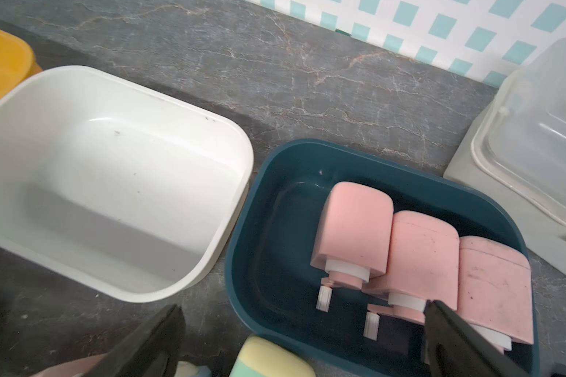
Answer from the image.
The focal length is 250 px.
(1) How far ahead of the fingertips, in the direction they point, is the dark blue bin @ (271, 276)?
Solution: ~0.118 meters.
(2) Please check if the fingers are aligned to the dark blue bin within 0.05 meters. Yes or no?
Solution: No.
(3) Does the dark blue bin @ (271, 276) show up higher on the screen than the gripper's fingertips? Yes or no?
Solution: Yes.
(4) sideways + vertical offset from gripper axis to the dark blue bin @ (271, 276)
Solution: 0.032 meters left, then 0.099 meters down.
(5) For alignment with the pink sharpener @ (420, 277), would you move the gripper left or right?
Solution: Right.
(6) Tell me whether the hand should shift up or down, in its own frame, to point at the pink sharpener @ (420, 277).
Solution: Down.
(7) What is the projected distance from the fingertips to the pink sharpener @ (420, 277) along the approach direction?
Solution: ~0.073 meters.
